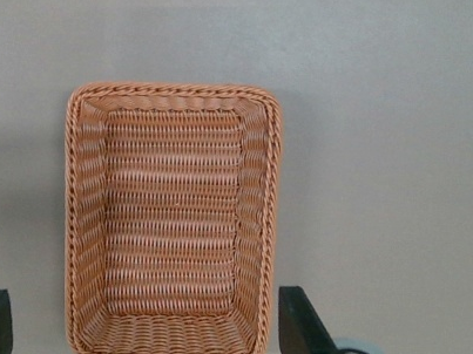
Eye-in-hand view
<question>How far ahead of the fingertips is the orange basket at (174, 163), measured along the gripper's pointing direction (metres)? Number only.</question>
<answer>0.408</answer>
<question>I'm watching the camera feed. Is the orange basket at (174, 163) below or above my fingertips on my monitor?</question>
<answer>above</answer>
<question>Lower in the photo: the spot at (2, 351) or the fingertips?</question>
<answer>the spot at (2, 351)</answer>
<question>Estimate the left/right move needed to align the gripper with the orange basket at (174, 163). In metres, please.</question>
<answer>0.013 right</answer>
